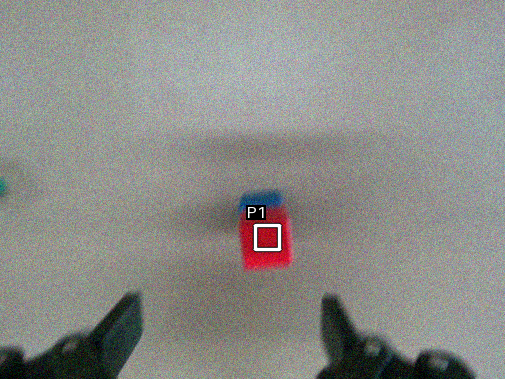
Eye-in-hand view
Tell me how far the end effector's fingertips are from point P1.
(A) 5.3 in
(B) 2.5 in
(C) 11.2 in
A

